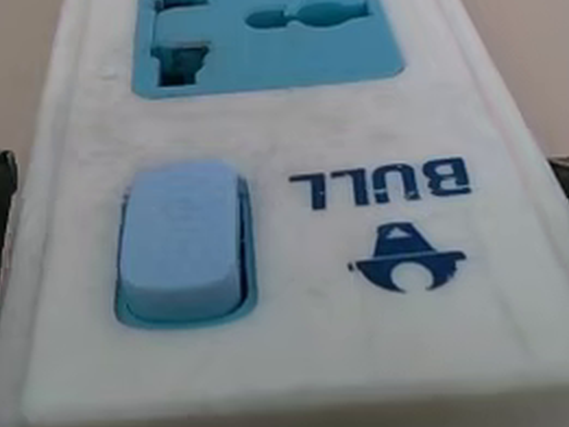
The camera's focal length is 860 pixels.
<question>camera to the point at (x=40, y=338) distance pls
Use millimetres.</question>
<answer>roughly 70 mm</answer>
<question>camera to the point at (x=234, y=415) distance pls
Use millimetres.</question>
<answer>roughly 67 mm</answer>
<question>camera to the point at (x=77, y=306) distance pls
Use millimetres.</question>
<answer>roughly 73 mm</answer>
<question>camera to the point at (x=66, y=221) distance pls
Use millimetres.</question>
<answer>roughly 80 mm</answer>
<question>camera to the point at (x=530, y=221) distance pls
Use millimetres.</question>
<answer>roughly 79 mm</answer>
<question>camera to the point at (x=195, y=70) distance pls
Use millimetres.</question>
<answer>roughly 102 mm</answer>
